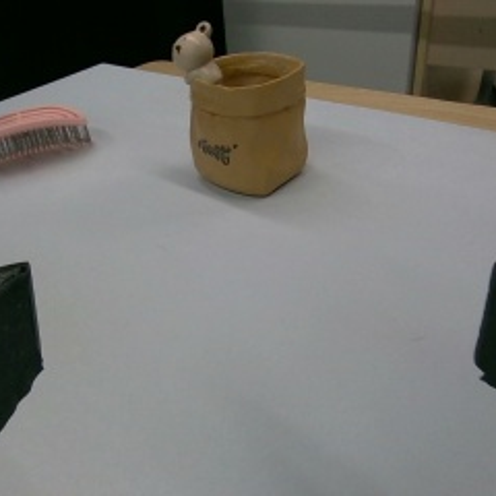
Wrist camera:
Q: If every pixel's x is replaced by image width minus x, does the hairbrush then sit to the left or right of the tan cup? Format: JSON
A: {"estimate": "right"}
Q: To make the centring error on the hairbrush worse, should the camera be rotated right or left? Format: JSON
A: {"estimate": "right"}
